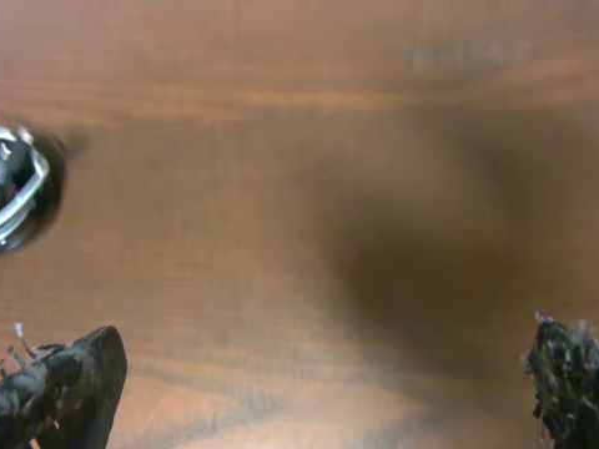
**Question:** What is the true 3D distance from the point at <281, 206> to the point at <207, 119>?
**Answer:** Around 3.5 inches

**Question:** What is the true 3D distance from the point at <529, 227> to the point at <503, 402>?
**Answer:** Around 3.7 inches

**Question:** What is the true 3D distance from the point at <174, 372> to the point at <265, 35>?
**Answer:** Around 9.4 inches

**Question:** Figure out whether the point at <503, 402> or the point at <281, 206> is nearer the camera.
**Answer:** The point at <503, 402>

**Question:** The point at <207, 119> is it farther from camera than the point at <174, 372>?
**Answer:** Yes

**Question:** Depth of the point at <204, 82> from the viewer?
**Answer:** Around 11.7 inches

**Question:** Which has more distance from the camera: the point at <529, 227> or the point at <265, 35>?
**Answer:** The point at <265, 35>

